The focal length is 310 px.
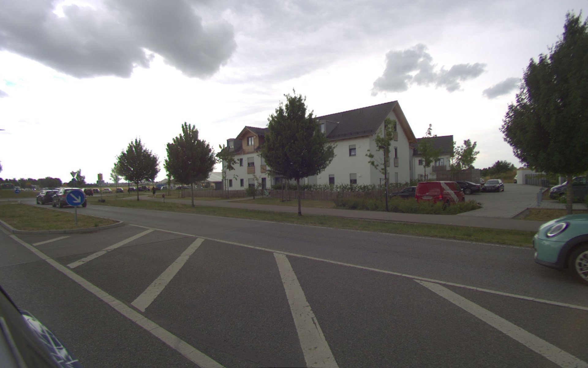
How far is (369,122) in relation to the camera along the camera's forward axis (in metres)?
31.8

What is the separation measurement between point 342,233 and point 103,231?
865 centimetres

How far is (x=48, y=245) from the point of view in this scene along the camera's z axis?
26.3 ft

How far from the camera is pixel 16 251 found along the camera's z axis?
7.23 metres

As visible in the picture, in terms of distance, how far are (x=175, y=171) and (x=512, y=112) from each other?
22292 millimetres

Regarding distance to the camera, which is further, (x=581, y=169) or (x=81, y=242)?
(x=581, y=169)

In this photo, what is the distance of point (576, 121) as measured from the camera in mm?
8709

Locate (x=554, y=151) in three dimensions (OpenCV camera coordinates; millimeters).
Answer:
(8216, -933, 9456)

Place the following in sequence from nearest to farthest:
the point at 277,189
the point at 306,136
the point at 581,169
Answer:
1. the point at 581,169
2. the point at 306,136
3. the point at 277,189

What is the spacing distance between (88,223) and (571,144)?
17.7 meters

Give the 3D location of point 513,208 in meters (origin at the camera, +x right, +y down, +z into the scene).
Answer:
(14.92, 1.67, 20.32)

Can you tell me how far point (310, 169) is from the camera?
1725 cm

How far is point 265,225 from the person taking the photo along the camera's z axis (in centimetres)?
1163

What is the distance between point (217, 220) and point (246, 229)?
11.8ft

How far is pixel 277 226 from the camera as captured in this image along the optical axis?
11.2 meters

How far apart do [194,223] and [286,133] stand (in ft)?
22.3

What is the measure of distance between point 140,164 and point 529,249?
34.3 metres

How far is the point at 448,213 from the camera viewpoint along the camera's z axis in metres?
17.7

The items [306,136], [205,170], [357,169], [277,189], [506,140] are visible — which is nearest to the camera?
[506,140]

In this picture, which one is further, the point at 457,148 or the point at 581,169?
the point at 457,148

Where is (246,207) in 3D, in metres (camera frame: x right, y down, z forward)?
(-3.59, 2.03, 25.77)

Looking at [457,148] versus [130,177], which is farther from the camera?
[457,148]

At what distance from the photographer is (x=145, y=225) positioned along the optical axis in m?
12.5
